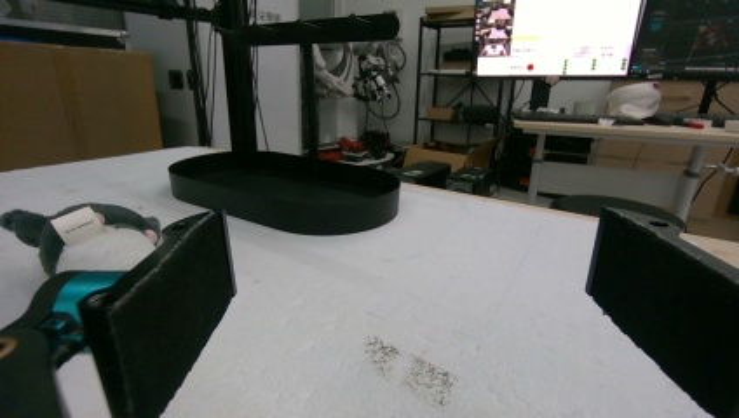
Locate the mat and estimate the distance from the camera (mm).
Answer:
(410,370), 184 mm

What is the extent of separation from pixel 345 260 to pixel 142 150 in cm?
199.4

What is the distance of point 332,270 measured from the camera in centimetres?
28.0

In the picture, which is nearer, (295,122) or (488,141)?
(295,122)

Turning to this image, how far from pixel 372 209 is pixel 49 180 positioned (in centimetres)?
45.9

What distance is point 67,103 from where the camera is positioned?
1.61 meters

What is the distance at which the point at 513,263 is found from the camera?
0.972 feet

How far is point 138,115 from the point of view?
1.86 m

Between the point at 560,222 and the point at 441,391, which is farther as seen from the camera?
the point at 560,222

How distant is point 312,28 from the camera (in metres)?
0.41

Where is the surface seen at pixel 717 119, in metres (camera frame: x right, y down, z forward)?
(1.332, -0.342, 1.440)

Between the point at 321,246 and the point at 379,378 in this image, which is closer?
the point at 379,378

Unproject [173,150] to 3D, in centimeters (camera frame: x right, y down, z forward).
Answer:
(-37.1, -11.0, 71.6)

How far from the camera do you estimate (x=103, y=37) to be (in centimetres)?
182.8

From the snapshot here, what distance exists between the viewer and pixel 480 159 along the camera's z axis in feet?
9.08

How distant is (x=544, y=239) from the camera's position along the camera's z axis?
0.34 m

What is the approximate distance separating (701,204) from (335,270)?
277.9 cm

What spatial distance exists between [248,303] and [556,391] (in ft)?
0.57
